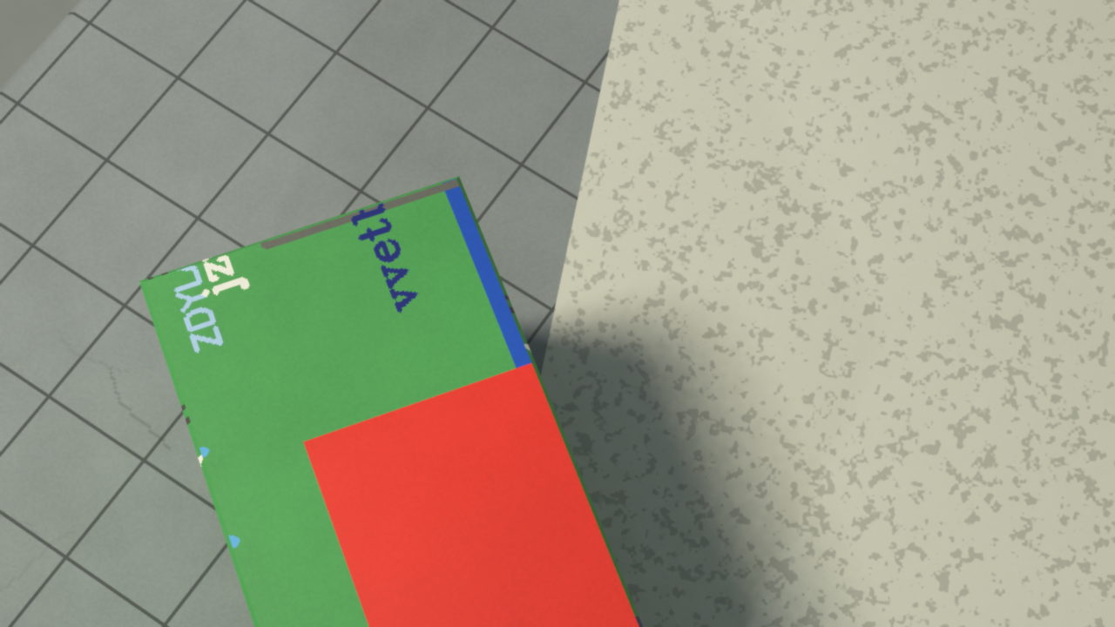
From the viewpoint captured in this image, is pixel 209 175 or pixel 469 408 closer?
pixel 469 408

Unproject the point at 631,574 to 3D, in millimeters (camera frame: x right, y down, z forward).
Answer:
(16, 58, 482)

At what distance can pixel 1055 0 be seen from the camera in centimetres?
54.4

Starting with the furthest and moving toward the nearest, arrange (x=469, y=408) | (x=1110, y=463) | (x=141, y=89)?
(x=141, y=89), (x=1110, y=463), (x=469, y=408)

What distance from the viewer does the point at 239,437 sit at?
412mm

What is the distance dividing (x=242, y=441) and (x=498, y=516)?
51 mm

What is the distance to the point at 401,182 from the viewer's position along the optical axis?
0.521 m

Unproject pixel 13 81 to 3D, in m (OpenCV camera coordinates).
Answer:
(-0.133, -0.057, 0.531)

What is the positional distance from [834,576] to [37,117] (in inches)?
8.65

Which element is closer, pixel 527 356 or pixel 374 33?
pixel 527 356

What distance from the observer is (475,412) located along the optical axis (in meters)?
0.415

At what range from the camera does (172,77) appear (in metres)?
0.532

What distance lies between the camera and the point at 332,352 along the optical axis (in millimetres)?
420

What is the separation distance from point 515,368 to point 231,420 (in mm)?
55

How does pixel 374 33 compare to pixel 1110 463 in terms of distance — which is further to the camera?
pixel 374 33

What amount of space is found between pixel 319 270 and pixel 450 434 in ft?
0.142

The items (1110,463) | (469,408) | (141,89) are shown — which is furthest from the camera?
(141,89)

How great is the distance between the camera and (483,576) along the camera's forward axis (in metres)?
0.402

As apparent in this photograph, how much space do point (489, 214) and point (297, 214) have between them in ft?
0.149

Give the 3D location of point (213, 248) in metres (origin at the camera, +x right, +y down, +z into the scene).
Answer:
(-0.081, -0.015, 0.513)

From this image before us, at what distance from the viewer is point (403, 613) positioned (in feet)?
1.308

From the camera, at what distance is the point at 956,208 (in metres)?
0.520

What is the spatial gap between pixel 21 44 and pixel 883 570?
107.8cm
